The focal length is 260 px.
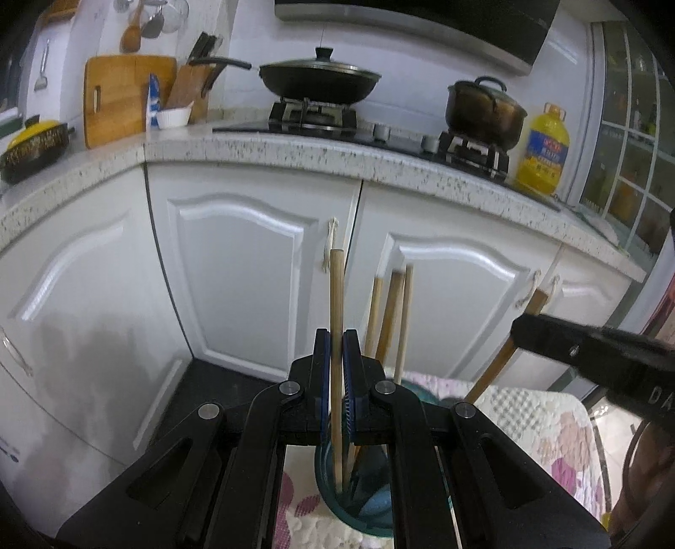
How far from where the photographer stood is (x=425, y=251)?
45.3 cm

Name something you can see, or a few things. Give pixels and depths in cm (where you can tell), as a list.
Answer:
- light bamboo chopstick (336, 296)
- speckled counter (295, 148): 35.4 cm
- oil bottle (542, 148)
- pot (485, 110): 44.3 cm
- wok (319, 80): 46.6 cm
- cutting board (118, 93)

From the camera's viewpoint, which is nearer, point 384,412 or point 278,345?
point 384,412

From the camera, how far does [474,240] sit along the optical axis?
0.423m

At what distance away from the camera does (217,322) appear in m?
0.652

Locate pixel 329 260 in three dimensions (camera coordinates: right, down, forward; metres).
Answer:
(-0.008, -0.029, 0.478)

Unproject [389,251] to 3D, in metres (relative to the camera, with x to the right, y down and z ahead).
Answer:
(0.101, -0.044, 0.463)

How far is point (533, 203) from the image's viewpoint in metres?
0.362

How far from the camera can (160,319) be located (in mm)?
585

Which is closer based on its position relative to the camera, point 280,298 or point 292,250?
point 292,250

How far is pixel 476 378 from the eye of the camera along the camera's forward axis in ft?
2.177

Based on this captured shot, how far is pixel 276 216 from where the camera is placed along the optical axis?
0.449 m

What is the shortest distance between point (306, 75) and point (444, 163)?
359 millimetres

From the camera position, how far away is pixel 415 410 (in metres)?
0.067

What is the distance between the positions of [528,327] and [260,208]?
437 millimetres

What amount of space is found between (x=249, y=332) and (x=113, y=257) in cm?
39.6

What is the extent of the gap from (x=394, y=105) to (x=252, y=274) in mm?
750

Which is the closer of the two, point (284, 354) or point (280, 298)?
point (280, 298)
